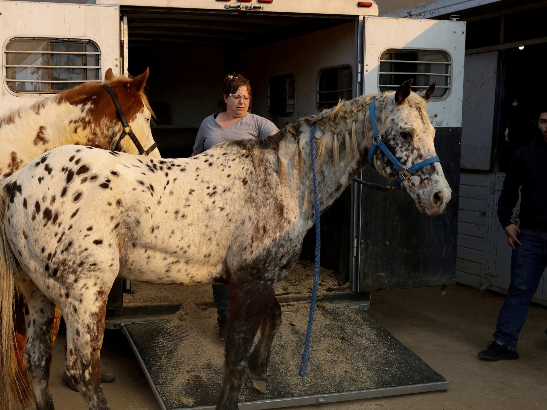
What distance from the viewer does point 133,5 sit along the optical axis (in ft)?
14.6

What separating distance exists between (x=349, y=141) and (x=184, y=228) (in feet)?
3.57

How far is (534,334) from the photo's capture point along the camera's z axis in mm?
5823

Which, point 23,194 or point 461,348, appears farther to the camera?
point 461,348

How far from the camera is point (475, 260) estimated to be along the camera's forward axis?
24.5 feet

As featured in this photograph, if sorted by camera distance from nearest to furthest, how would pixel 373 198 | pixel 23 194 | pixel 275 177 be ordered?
pixel 23 194, pixel 275 177, pixel 373 198

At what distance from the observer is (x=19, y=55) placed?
13.9ft

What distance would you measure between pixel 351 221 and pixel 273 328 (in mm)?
1621

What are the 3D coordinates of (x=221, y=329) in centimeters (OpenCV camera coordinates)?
(-41, 98, 457)

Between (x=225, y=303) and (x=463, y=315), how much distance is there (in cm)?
301

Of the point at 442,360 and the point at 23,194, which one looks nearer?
the point at 23,194

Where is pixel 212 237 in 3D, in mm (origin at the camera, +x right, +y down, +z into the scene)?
(-334, 177, 3131)

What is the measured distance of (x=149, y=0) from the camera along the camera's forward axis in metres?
4.48

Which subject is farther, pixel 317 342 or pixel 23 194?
pixel 317 342

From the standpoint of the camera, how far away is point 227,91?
14.2 ft

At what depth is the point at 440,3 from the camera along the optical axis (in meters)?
7.03

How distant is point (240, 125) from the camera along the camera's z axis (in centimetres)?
437

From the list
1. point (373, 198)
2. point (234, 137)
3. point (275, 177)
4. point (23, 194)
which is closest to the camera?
point (23, 194)

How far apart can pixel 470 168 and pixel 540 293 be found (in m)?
1.68

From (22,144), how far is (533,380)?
13.2 feet

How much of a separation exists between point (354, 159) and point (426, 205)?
481 mm

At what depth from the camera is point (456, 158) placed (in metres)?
5.33

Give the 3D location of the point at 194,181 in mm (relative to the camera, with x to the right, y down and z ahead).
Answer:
(-429, -127, 3126)
